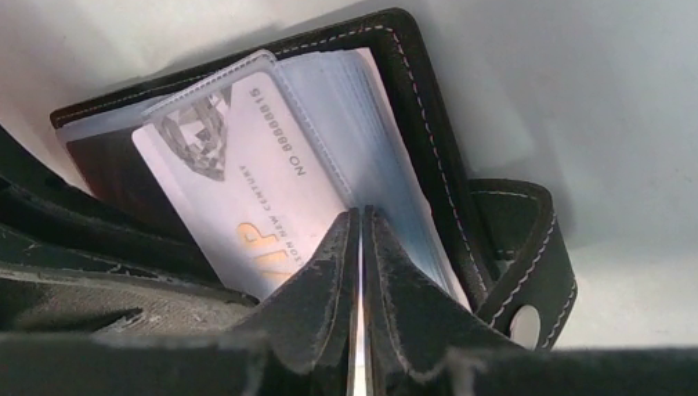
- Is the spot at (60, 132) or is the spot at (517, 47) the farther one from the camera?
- The spot at (60, 132)
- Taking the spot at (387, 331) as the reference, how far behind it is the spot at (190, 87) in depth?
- 8.3 centimetres
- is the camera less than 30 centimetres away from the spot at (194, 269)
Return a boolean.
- True
